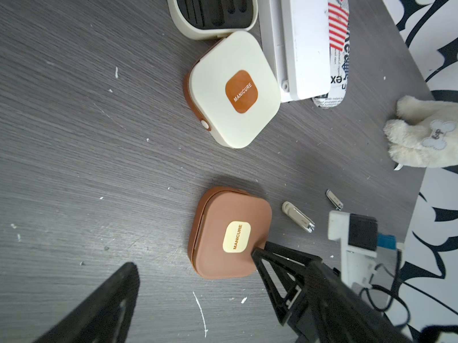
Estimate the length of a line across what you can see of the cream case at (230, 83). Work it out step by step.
Actual size ≈ 10.7 cm
Edge pixels: (204, 54), (266, 124)
Apparent size = sqrt((266 - 204)^2 + (124 - 54)^2) = 94 px
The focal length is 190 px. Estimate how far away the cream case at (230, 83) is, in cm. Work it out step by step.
Depth = focal length * actual size / apparent size = 190 * 10.7 / 94 = 21.6 cm
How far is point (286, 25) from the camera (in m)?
0.226
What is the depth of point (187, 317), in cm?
26.1
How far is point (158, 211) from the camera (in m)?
0.225
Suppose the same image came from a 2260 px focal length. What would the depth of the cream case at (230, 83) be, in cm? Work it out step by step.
Depth = focal length * actual size / apparent size = 2260 * 10.7 / 94 = 257.3 cm
